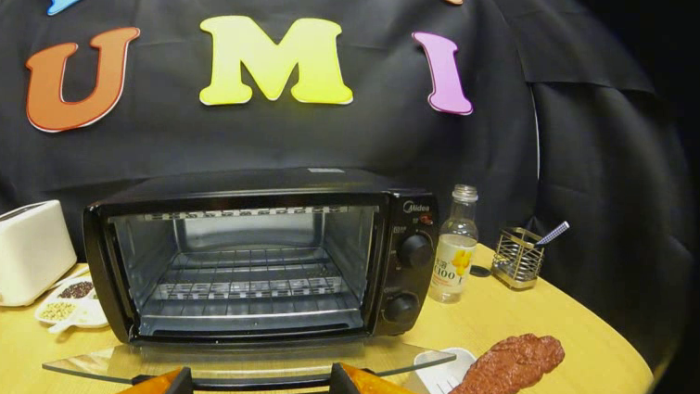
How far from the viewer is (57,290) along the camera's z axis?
0.886 ft

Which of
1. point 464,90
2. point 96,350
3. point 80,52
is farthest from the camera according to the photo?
point 464,90

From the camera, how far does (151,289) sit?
27.6cm

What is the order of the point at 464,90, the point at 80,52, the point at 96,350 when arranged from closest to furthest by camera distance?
1. the point at 96,350
2. the point at 80,52
3. the point at 464,90

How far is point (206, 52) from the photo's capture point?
51.9 cm

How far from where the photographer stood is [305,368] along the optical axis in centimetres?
25.3

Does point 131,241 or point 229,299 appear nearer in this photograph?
point 131,241

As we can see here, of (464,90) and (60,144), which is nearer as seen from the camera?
(60,144)

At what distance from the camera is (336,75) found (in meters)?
0.631

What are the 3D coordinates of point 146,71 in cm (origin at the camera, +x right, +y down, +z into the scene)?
(-39.2, -33.2, 47.1)

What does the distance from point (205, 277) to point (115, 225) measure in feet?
0.581

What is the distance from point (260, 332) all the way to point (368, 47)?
0.721 m

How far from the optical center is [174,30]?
48.4 centimetres

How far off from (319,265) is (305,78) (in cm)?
45.4

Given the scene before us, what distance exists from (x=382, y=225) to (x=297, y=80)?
477 millimetres

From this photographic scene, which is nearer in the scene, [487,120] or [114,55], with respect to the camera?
[114,55]

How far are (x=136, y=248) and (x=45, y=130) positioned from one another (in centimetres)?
51.0

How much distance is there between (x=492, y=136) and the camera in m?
0.818

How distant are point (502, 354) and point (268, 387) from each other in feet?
0.668

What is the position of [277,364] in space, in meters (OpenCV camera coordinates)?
(-0.066, 0.196, 0.253)

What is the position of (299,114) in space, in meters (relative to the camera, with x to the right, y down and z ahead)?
(-0.097, -0.201, 0.605)

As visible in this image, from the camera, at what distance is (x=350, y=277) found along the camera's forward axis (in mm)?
332

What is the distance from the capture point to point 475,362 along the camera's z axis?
0.218 m
